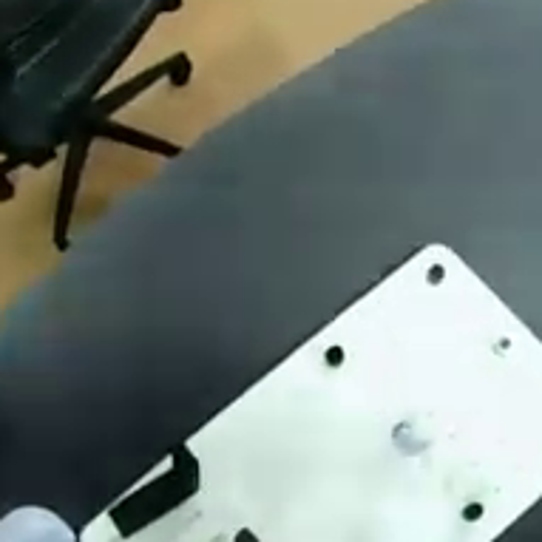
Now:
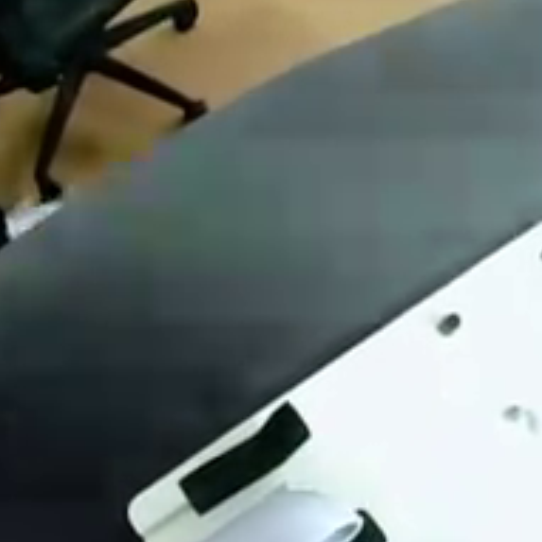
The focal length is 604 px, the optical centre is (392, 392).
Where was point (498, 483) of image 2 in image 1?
[387, 501]
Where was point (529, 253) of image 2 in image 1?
[413, 278]
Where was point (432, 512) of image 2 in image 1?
[327, 530]
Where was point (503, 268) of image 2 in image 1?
[387, 296]
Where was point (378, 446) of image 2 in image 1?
[274, 473]
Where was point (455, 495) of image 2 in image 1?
[346, 513]
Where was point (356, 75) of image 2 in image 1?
[254, 133]
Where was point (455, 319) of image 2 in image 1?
[338, 351]
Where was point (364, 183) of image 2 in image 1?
[260, 235]
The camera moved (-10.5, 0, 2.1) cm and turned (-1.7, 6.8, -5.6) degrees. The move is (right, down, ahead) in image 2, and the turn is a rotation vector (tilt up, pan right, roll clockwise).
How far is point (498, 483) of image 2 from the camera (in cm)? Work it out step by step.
In image 1: (387, 501)
Lens distortion: small
Corrected for the turn = (387, 501) rotated by (1.7, -6.8, 5.6) degrees = (305, 479)
Parallax in x = 305 − 498 = -193 px
Pixels from centre = 305 − 392 = -87 px
Depth = (focal length × move right − pixels from centre × move ahead) ÷ parallax = (604 × (-10.5) − (-87) × 2.1) ÷ (-193) = (-6342 − (-182.7)) ÷ (-193) = -6159.3 ÷ (-193) = 31.9 cm
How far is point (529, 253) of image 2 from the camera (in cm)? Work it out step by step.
In image 1: (413, 278)
Lens distortion: small
Corrected for the turn = (413, 278) rotated by (1.7, -6.8, 5.6) degrees = (353, 258)
Parallax in x = 353 − 529 = -176 px
Pixels from centre = 353 − 392 = -39 px
Depth = (focal length × move right − pixels from centre × move ahead) ÷ parallax = (604 × (-10.5) − (-39) × 2.1) ÷ (-176) = (-6342 − (-81.9)) ÷ (-176) = -6260.1 ÷ (-176) = 35.6 cm
